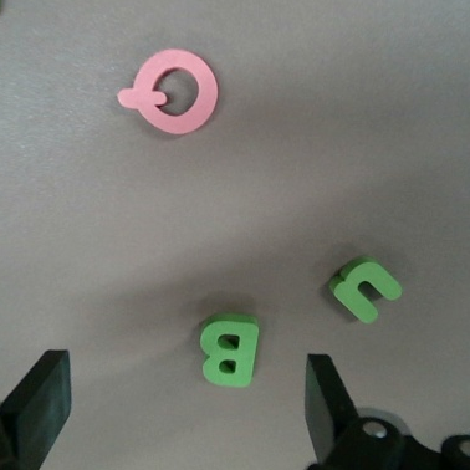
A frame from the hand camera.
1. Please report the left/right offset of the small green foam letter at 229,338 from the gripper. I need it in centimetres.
Right 1.6 cm
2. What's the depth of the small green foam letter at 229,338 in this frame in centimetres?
Approx. 21.8 cm
